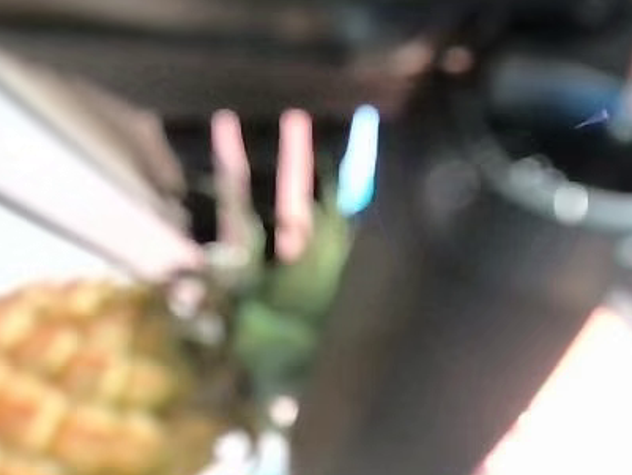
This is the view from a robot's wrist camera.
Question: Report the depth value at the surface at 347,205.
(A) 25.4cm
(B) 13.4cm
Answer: B

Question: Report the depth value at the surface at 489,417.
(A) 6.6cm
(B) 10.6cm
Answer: A

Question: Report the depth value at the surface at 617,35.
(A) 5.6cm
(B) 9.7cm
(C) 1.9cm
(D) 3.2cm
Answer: A

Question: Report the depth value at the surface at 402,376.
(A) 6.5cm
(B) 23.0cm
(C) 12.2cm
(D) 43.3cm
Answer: A

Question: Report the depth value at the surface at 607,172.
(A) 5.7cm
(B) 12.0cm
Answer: A

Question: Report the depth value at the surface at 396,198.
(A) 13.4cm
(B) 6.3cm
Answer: B

